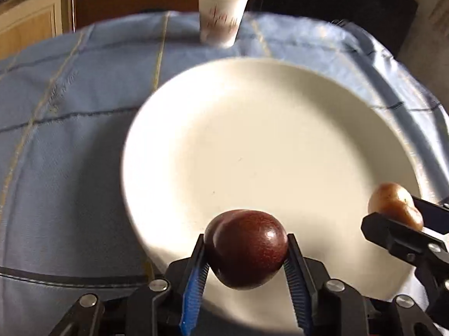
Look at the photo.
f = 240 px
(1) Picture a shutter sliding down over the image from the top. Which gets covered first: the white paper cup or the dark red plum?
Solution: the white paper cup
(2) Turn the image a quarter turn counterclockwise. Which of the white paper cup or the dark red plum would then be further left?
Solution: the white paper cup
